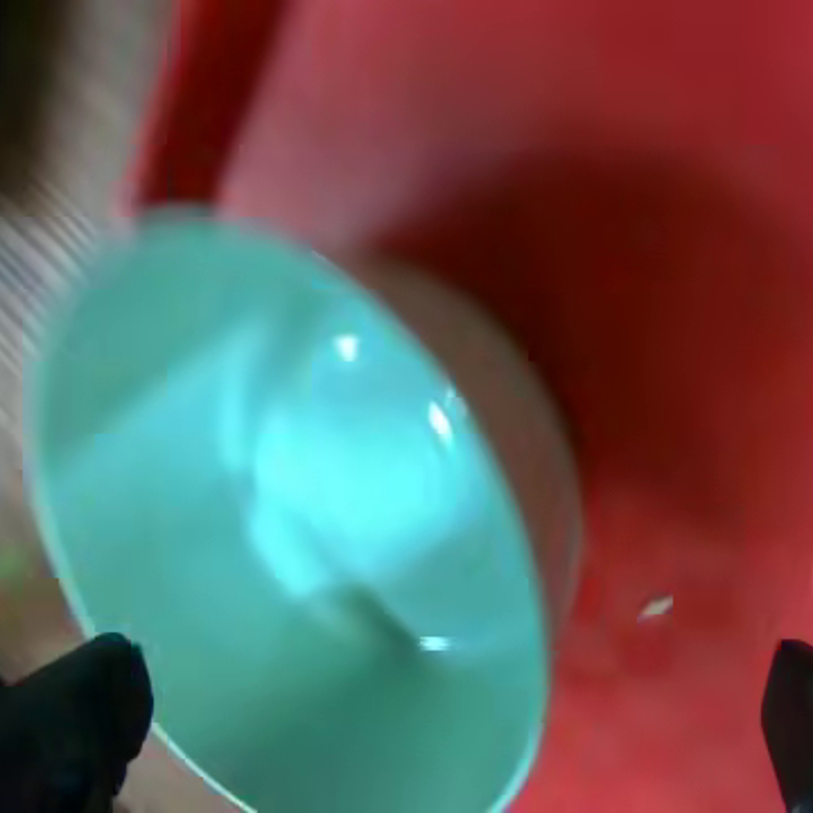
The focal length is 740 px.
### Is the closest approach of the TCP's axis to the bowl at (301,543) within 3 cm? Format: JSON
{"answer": false}

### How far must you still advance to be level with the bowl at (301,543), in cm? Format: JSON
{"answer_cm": 7.9}

